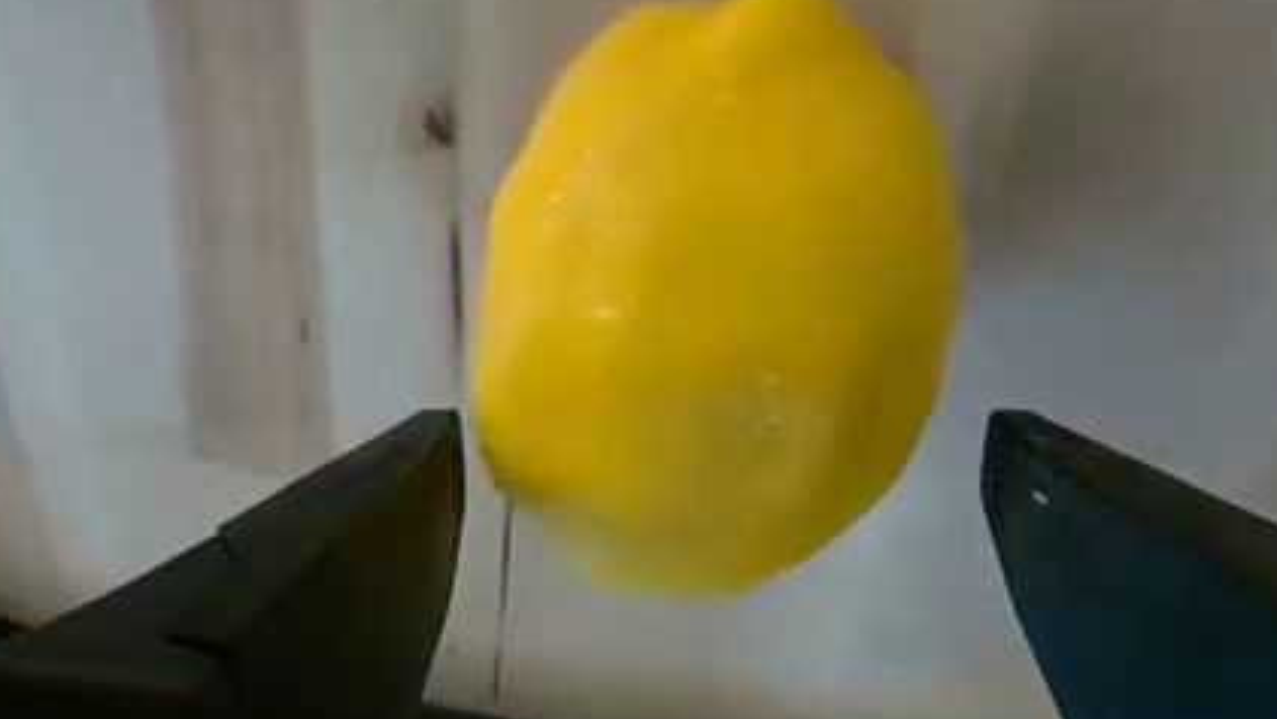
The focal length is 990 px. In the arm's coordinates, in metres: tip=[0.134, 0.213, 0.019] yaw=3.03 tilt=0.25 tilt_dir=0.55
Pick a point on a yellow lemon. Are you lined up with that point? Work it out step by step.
Yellow lemon: pixel (714, 283)
Spot straight below the gripper: (737, 462)
Gap right in the picture ≈ -0.002 m
Gap up in the picture ≈ 0.029 m
Picture right, in the arm's axes = (cos(yaw), sin(yaw)) = (cos(3.03), sin(3.03)) = (-0.994, 0.111)
Picture up, in the arm's axes = (-sin(yaw), cos(yaw)) = (-0.111, -0.994)
Move = gap right * picture right + gap up * picture up = -0.002 * (-0.994, 0.111) + 0.029 * (-0.111, -0.994) = (-0.001, -0.029) m
Goal = tip + move = (0.134, 0.213) + (-0.001, -0.029) = (0.133, 0.184) m
Length of the move = sqrt((-0.001)^2 + (-0.029)^2) = 0.029 m
Lined up (within 0.02 m)? 0.029 >= 0.02, so no
